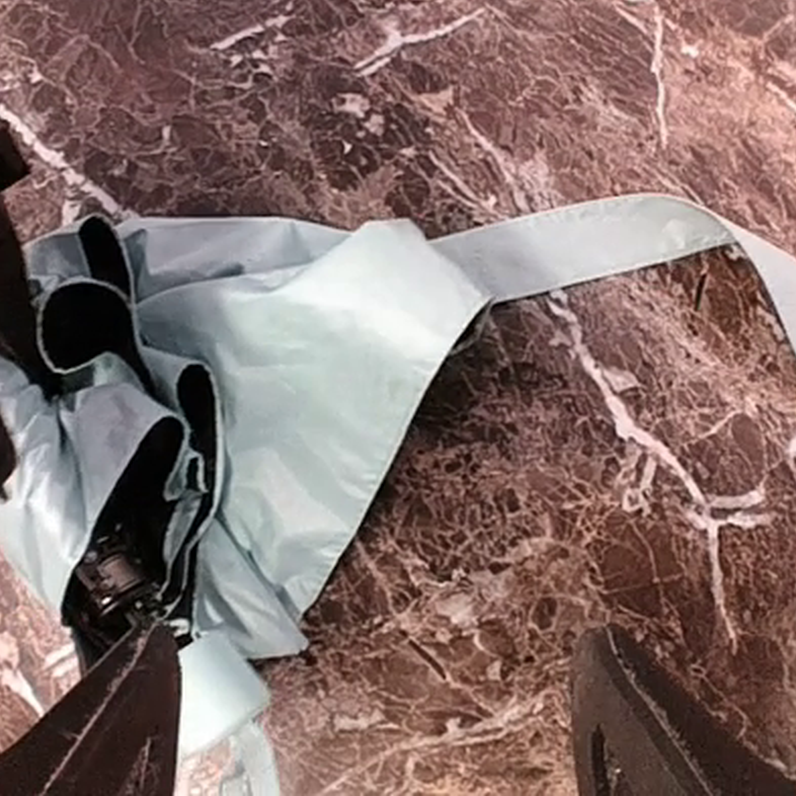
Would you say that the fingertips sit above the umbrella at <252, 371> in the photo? no
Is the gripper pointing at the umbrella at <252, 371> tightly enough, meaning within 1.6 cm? no
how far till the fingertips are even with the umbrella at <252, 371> 10.7 cm
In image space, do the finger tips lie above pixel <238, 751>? yes
